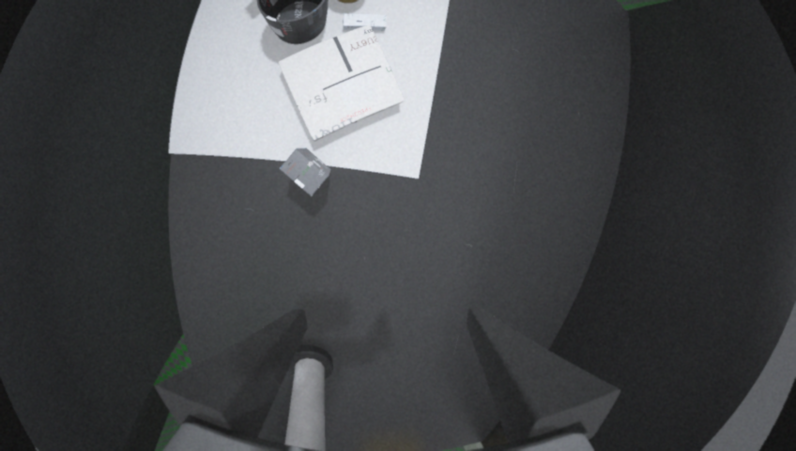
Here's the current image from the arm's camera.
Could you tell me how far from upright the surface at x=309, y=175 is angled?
90°

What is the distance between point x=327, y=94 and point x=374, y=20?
5 inches

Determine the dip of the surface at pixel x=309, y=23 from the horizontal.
89°

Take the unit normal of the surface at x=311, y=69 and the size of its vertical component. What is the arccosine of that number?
0°

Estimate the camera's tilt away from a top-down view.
21°

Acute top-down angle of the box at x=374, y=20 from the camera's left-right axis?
0°

